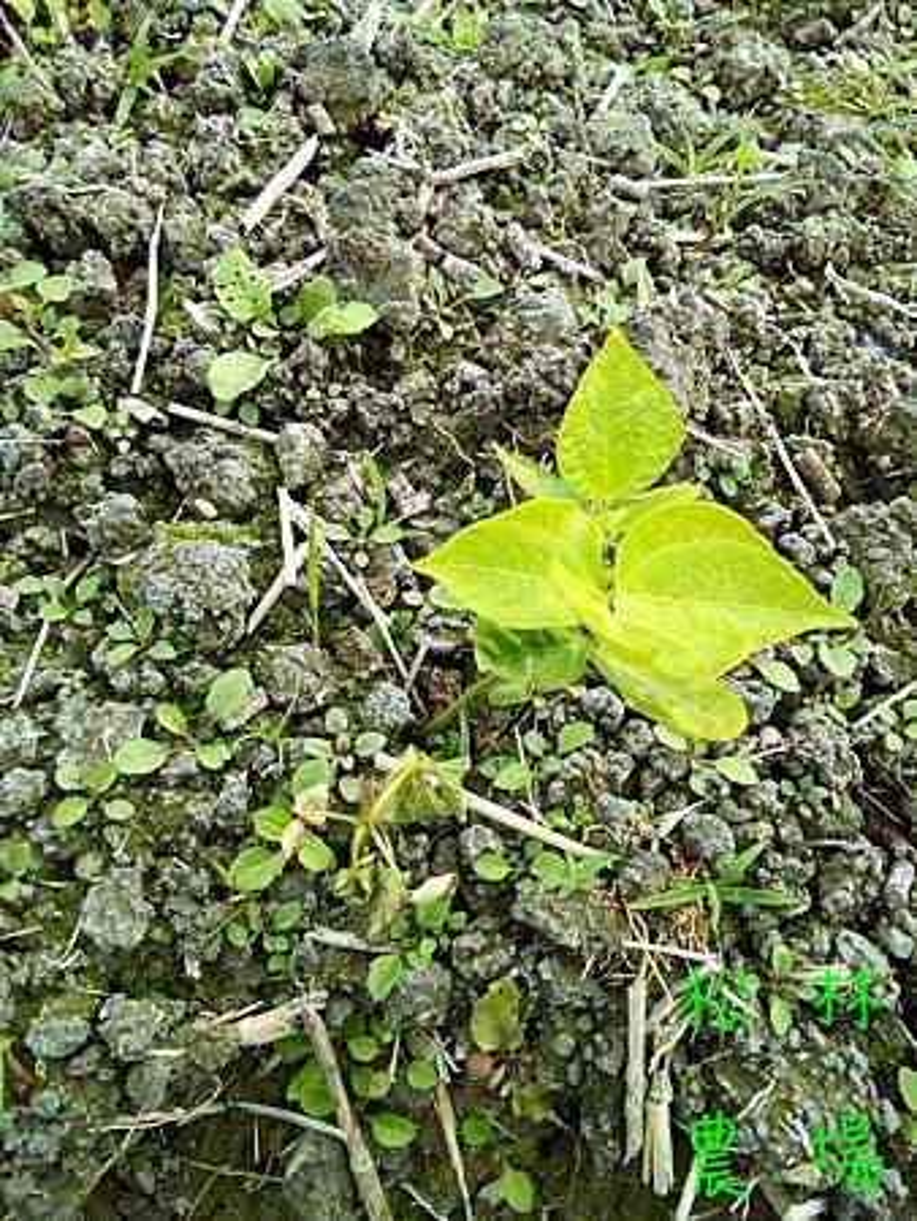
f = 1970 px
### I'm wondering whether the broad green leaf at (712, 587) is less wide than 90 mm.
Yes.

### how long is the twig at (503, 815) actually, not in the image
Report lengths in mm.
66 mm.

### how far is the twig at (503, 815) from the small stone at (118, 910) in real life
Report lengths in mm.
106 mm.

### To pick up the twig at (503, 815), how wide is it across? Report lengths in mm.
4 mm.

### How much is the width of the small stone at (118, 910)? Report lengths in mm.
18 mm.

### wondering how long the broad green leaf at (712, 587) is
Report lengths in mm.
56 mm.

